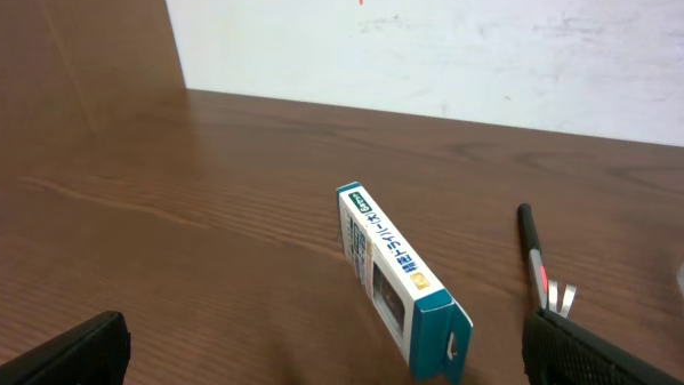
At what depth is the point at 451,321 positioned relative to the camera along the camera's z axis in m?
0.211

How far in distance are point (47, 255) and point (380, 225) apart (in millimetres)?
324

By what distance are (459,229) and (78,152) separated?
1.702 feet

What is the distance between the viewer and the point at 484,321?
28.7 centimetres

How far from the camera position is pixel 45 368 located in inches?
2.58

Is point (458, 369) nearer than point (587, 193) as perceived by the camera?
Yes

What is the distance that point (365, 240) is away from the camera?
260 millimetres

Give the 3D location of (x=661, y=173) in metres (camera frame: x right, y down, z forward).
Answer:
(0.401, -0.024, 0.464)

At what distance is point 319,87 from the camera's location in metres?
0.644

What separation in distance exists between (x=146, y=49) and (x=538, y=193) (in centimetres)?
64.1

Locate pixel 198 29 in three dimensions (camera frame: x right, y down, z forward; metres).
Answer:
(-0.255, -0.289, 0.654)

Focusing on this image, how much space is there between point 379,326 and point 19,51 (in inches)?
20.76

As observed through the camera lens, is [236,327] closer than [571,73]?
Yes

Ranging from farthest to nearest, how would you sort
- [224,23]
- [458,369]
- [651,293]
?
[224,23]
[651,293]
[458,369]

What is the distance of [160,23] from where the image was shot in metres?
0.645

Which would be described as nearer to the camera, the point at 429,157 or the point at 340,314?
the point at 340,314

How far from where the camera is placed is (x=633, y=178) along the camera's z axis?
452 mm

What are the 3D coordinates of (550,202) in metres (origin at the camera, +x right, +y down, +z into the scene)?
(0.233, 0.012, 0.414)

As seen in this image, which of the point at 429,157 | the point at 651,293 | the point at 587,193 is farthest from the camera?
the point at 429,157

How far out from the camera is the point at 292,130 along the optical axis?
1.867ft

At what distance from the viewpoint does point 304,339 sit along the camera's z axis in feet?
0.899

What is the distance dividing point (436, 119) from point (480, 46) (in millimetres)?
123

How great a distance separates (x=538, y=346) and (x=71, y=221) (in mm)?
455
